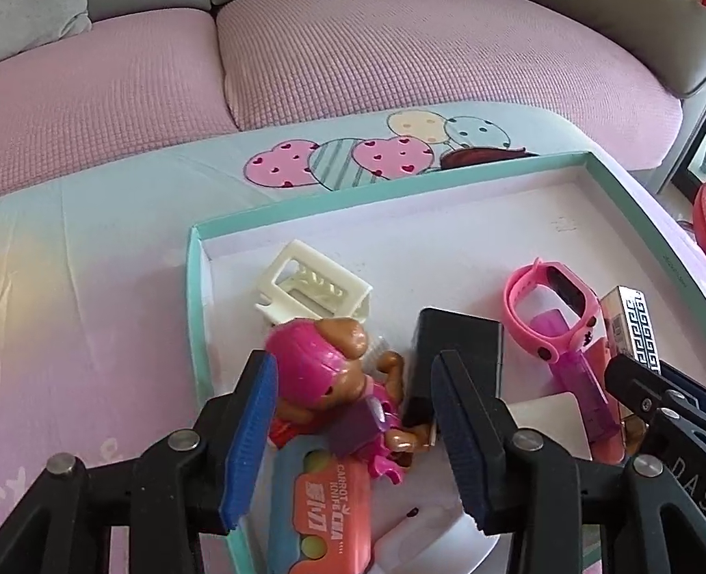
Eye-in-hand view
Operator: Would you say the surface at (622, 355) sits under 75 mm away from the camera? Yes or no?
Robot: no
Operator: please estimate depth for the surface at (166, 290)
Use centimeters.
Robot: Looks like 23.3 cm.
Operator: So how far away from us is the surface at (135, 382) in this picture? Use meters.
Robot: 0.199 m from the camera.
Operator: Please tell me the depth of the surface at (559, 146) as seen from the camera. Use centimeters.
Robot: Around 34.2 cm.
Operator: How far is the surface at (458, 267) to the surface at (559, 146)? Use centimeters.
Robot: That's roughly 19.9 cm.
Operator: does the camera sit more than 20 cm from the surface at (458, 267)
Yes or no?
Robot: yes
